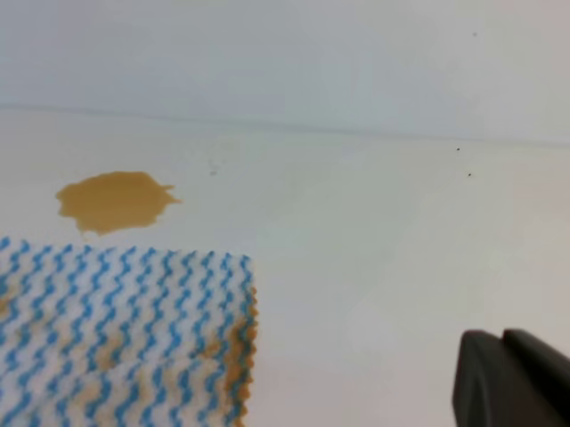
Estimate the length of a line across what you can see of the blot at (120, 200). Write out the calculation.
Real size ≈ 8.8 cm
Endpoints: (58, 212), (170, 191)
Size in pixels = sqrt((170 - 58)^2 + (212 - 191)^2) = 114 px
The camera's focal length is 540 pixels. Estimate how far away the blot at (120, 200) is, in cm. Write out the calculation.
Distance = focal length * real size / size in pixels = 540 * 8.8 / 114 = 41.7 cm
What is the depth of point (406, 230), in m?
0.455
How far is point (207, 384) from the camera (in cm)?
30.0
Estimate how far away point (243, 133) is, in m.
0.562
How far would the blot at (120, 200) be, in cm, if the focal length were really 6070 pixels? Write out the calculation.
Distance = focal length * real size / size in pixels = 6070 * 8.8 / 114 = 468.6 cm
